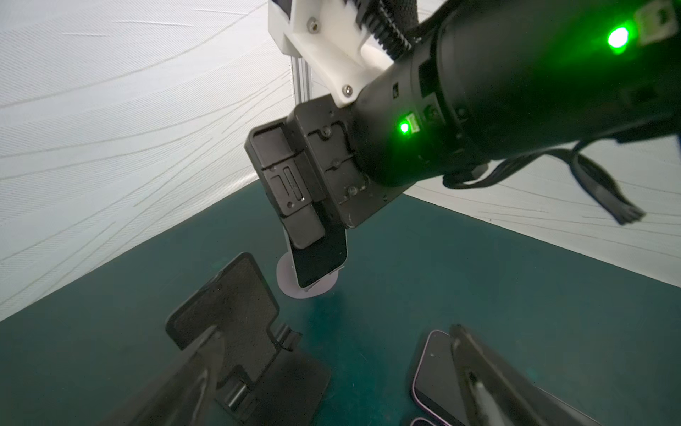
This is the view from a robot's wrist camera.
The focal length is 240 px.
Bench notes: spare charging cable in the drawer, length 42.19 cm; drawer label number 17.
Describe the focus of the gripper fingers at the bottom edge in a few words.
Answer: Blurry and out of focus
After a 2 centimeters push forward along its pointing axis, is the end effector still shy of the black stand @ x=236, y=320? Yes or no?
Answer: yes
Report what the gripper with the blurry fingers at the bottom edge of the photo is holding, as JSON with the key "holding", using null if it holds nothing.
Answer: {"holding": null}
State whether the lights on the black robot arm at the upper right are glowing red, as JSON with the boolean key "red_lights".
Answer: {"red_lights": false}
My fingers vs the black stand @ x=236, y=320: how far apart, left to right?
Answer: left by 7.2 centimeters
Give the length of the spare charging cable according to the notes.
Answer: The spare charging cable is 42.19 cm long.
